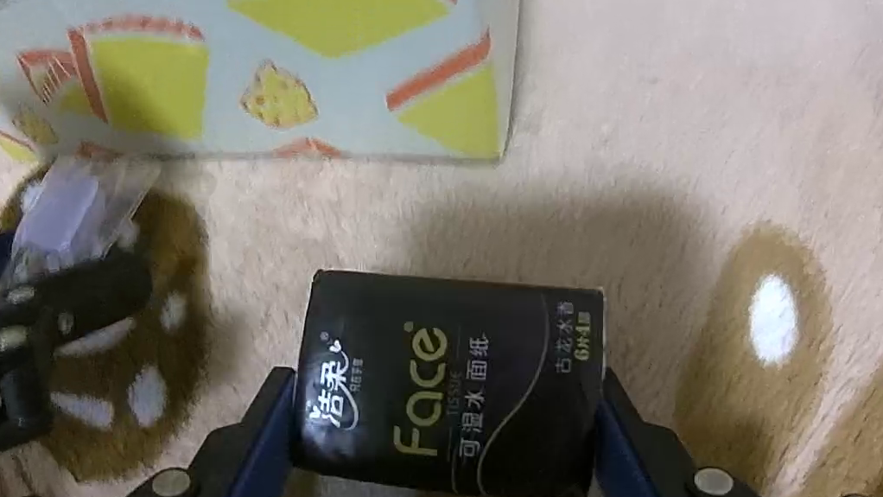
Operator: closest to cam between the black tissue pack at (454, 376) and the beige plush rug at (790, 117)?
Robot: The black tissue pack.
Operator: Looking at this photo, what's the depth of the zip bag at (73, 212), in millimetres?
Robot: About 142 millimetres.
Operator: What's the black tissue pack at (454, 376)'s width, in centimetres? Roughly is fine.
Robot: About 4 centimetres.
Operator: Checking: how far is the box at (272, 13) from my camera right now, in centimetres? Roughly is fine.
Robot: About 11 centimetres.
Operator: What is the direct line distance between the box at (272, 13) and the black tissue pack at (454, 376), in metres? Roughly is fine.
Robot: About 0.09 metres.
